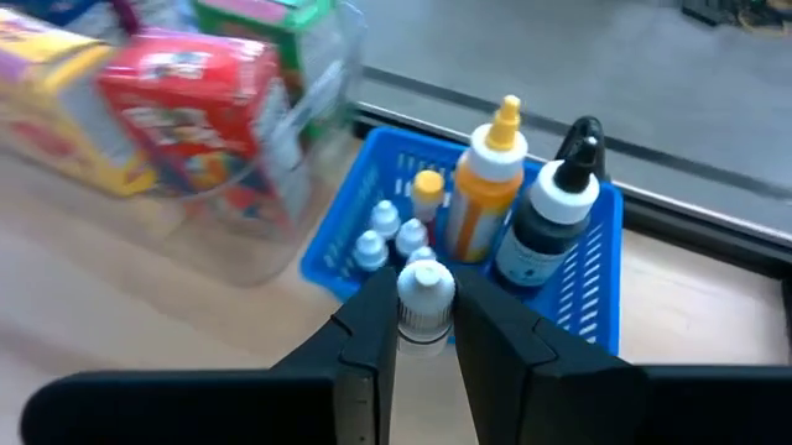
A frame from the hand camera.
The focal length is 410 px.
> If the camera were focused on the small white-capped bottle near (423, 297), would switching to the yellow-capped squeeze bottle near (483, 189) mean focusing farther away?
Yes
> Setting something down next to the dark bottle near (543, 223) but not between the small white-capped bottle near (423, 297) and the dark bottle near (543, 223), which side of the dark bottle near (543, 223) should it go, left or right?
Right
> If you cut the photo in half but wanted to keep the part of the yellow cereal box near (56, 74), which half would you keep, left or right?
Left
